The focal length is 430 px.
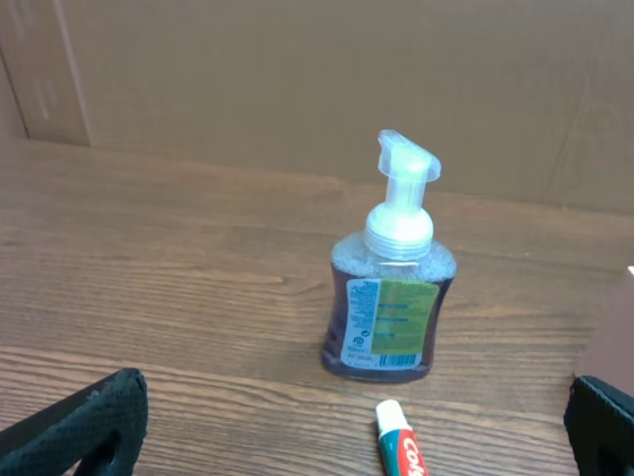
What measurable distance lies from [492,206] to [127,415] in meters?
0.559

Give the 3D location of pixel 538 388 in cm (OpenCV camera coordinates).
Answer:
(16.7, 11.3, 30.7)

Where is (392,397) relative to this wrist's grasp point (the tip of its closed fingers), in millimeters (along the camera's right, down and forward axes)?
(45, 79, 204)

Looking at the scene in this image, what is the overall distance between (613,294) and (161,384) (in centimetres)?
42.6

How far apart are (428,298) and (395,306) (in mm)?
22

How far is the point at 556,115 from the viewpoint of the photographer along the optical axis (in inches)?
20.65

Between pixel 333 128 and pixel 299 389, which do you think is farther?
pixel 333 128

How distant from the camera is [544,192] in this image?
57.8 cm

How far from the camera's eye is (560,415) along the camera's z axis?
0.286 meters

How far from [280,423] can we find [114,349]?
140mm

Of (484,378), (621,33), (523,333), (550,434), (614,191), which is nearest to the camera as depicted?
(550,434)

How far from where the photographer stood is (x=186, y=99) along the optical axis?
0.596 metres

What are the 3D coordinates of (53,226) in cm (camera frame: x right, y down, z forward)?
(-27.3, -1.2, 47.5)

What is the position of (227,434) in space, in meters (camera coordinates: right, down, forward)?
(-0.055, 0.122, 0.273)

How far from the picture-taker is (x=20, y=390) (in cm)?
29.8

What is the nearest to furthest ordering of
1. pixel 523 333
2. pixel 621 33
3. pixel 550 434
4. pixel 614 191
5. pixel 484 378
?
pixel 550 434 < pixel 484 378 < pixel 523 333 < pixel 621 33 < pixel 614 191

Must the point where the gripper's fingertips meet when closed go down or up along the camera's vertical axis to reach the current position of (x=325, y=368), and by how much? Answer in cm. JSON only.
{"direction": "down", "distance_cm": 6.3}

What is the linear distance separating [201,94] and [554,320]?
0.504m

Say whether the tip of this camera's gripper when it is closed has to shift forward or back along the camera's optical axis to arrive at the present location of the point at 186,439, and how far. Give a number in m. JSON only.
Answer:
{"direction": "forward", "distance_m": 0.174}

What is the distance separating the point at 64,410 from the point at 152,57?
0.585m

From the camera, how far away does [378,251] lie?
259 millimetres

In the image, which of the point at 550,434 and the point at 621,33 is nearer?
the point at 550,434

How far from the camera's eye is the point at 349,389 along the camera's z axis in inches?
11.96

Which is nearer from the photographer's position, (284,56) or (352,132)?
(284,56)

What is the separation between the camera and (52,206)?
0.511 metres

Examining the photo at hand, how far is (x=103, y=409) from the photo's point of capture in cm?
8.4

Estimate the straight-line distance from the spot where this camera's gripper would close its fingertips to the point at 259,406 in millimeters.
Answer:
215
